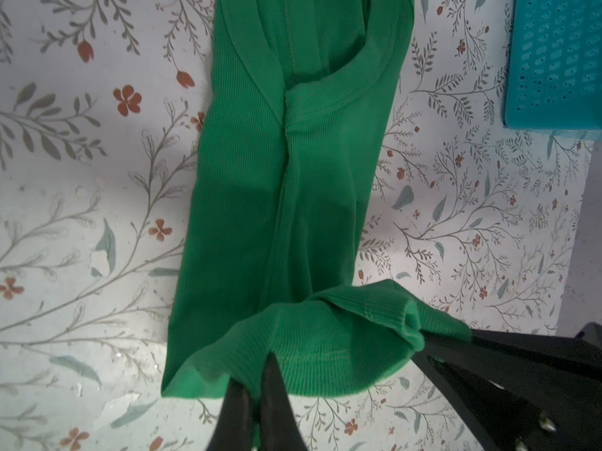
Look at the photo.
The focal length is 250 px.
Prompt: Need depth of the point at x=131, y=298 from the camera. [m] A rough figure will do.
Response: 0.15 metres

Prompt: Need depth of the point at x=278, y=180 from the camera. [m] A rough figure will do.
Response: 0.19 metres

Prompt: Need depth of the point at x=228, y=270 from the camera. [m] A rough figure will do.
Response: 0.18 metres

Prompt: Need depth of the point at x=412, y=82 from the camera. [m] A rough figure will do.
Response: 0.27 metres

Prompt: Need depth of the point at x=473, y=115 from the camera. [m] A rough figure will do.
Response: 0.34 metres

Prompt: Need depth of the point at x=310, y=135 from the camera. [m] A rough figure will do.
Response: 0.19 metres

